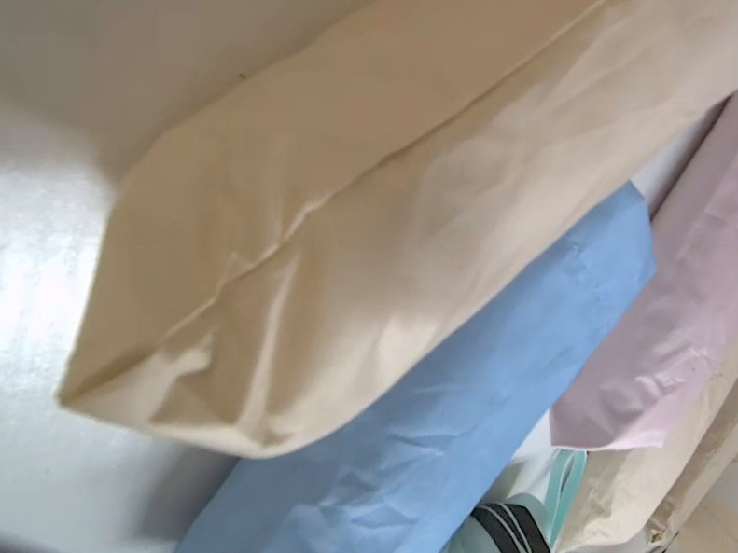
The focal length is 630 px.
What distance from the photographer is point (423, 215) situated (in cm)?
9.9

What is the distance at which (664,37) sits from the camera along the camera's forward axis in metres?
0.11

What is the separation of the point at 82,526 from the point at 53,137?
0.10 m

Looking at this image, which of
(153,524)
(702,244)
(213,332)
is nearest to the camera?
(213,332)

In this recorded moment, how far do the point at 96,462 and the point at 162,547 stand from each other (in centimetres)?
4.4

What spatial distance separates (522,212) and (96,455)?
0.11 meters

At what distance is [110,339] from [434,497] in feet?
0.33

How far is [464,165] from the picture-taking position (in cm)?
9.9

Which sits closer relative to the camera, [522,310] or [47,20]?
[47,20]

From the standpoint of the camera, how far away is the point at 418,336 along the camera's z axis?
0.11m

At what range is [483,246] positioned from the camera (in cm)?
10.8

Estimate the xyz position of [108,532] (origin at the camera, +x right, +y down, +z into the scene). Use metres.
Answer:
(-0.065, 0.060, 0.166)

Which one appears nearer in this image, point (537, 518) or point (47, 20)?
point (47, 20)

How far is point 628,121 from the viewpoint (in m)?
0.11

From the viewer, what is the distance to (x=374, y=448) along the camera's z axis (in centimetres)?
15.1

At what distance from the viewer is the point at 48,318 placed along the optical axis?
0.12 meters

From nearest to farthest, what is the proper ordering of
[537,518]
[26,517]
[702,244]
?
[26,517], [702,244], [537,518]

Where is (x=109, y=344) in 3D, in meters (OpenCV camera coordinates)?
(-0.037, 0.009, 0.094)

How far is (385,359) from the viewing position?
0.11m

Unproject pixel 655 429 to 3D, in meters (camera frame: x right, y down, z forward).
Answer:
(0.123, 0.061, 0.265)

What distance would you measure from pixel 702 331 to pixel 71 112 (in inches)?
9.45

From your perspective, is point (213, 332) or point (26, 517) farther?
point (26, 517)

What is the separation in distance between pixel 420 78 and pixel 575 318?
99 mm
